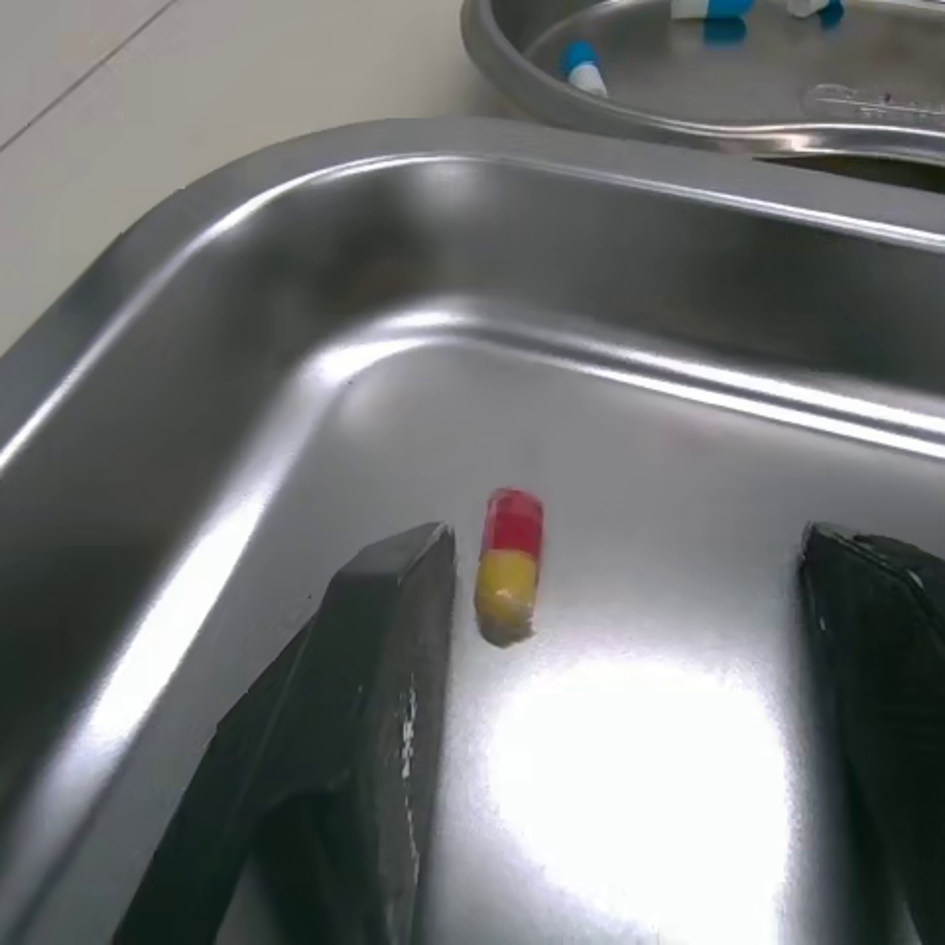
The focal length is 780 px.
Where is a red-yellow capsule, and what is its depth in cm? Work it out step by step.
Location: (508, 571)
Edge pixels: (498, 644), (520, 490)
Apparent size = sqrt((520 - 498)**2 + (644 - 490)**2) = 156 px
Real size ~ 2.1 cm
Depth = focal length * real size / apparent size = 780 * 2.1 / 156 = 10.5 cm
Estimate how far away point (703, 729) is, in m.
0.092
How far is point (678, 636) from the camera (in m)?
0.099
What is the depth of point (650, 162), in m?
0.114
